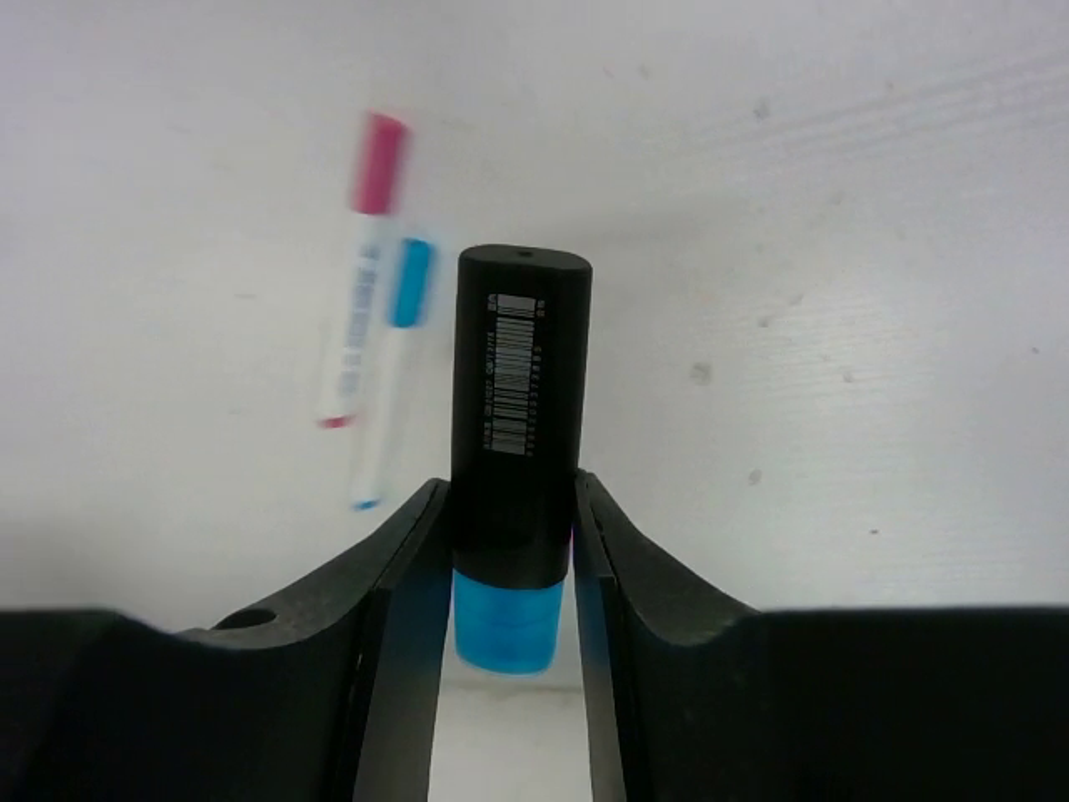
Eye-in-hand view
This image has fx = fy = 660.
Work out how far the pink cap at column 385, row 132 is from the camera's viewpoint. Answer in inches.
approximately 8.5 in
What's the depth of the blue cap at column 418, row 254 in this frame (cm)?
approximately 23.6 cm
